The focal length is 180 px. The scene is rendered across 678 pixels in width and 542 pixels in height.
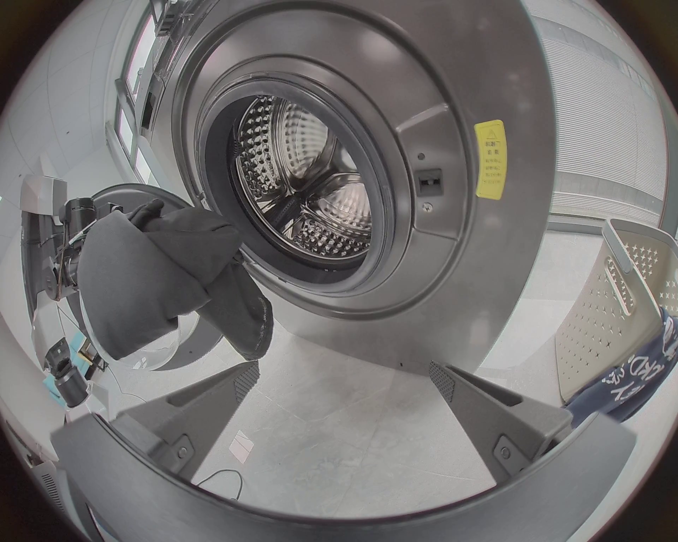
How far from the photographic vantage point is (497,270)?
0.138 m

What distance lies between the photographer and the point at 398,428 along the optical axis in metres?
0.333

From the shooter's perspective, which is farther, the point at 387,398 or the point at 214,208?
the point at 387,398

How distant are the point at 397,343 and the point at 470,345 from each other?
0.431 ft

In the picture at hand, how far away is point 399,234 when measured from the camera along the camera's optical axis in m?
0.172

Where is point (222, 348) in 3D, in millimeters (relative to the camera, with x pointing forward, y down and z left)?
(718, 359, 535)

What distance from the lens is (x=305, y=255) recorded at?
0.380m

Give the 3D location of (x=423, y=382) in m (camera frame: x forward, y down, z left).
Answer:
(0.395, 0.283, -0.212)

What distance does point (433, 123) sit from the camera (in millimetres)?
94

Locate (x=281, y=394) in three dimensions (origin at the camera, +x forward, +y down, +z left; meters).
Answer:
(0.488, 0.386, 0.180)

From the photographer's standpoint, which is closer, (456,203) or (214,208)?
(456,203)

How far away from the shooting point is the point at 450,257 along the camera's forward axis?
15.7cm

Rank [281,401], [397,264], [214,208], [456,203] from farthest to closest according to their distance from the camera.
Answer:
1. [281,401]
2. [214,208]
3. [397,264]
4. [456,203]

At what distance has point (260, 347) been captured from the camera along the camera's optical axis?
0.249 m

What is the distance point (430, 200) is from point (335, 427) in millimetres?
524

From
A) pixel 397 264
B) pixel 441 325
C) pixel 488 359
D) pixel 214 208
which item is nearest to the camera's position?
pixel 397 264

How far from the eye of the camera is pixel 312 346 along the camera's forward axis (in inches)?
23.25

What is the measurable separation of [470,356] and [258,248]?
444 mm

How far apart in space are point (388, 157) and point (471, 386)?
0.157 metres

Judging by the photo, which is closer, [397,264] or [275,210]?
[397,264]

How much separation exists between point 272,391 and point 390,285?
0.538 meters

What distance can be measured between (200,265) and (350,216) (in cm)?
44.8

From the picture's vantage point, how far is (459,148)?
0.095 m
